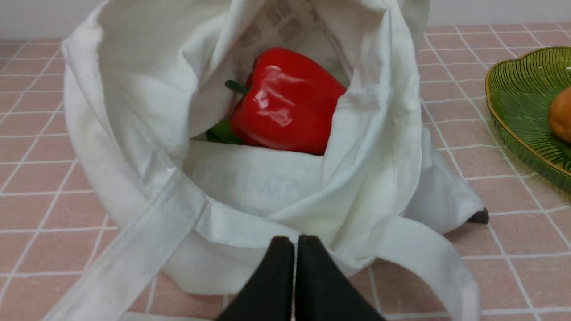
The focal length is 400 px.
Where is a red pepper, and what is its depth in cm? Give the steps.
Position in the image: (286, 103)
Opposite edges: (264, 146), (296, 52)
Size in pixels = sqrt((296 - 264)^2 + (146 - 52)^2) = 99 px
Physical size: about 6.6 cm
Depth = focal length * physical size / size in pixels = 400 * 6.6 / 99 = 26.7 cm
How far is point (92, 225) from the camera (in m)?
0.29
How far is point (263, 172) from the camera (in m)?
0.26
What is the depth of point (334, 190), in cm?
21.1
